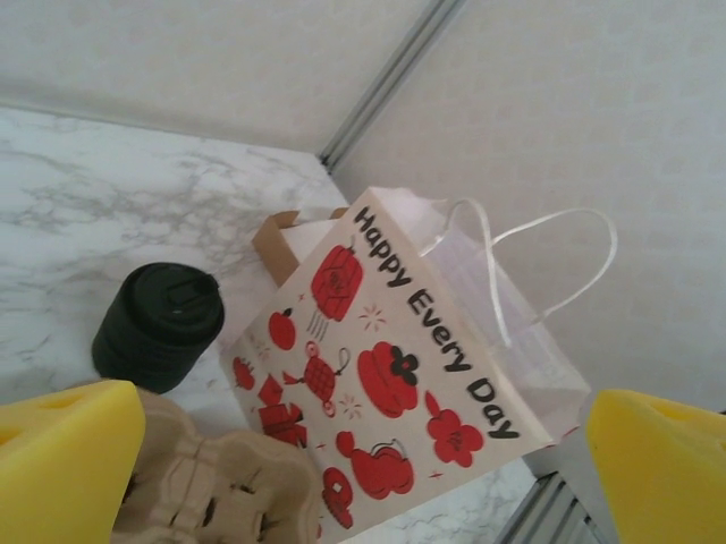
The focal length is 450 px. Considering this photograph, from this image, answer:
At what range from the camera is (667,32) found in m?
0.58

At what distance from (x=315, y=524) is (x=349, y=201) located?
0.69 metres

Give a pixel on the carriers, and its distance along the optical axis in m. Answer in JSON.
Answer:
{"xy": [210, 489], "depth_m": 0.317}

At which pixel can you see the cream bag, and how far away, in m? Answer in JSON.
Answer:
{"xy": [391, 363], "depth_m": 0.327}

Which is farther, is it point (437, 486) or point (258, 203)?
point (258, 203)

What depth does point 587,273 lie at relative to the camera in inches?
26.28

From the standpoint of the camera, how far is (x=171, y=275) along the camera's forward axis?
38.0 cm

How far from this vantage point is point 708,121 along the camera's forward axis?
56.2cm

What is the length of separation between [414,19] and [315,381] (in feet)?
2.20

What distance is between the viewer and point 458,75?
0.77 m

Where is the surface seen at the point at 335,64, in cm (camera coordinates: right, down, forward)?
(-4.5, -35.2, 75.4)

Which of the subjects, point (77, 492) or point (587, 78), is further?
point (587, 78)

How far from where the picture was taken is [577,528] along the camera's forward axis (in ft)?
2.16

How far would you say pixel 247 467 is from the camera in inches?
14.25

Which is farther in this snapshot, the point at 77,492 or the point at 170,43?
the point at 170,43

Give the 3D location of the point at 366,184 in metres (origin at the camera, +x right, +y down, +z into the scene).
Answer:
(0.011, -0.177, 0.916)

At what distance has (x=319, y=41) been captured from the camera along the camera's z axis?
69.5cm

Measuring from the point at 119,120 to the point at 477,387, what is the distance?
1.997ft

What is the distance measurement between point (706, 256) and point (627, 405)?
0.64m
